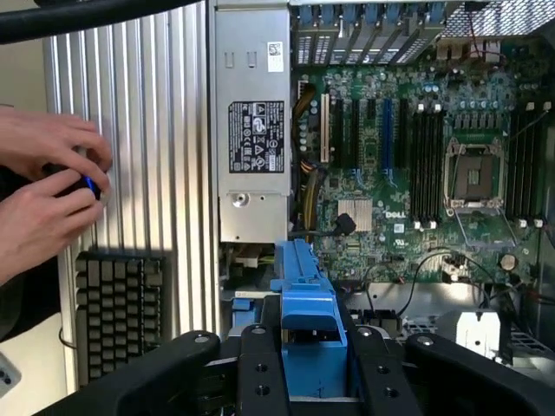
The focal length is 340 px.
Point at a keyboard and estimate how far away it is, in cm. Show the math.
Position in the image: (118, 320)
Endpoints: (75, 319), (160, 319)
Size in pixels = 160 - 75 = 85 px
True size ~ 12.1 cm
Distance from the camera = focal length * true size / size in pixels = 340 * 12.1 / 85 = 48.4 cm
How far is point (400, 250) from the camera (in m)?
0.46
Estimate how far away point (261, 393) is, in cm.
7.8
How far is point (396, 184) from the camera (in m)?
0.45
